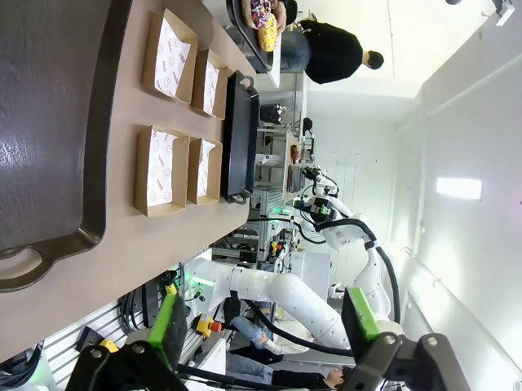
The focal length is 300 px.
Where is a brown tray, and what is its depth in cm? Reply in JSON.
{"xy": [60, 45], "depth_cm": 24.7}
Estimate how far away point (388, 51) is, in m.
3.736
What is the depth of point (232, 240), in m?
2.755
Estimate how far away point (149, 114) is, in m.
0.457
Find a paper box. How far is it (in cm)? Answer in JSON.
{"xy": [161, 159], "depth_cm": 51.1}
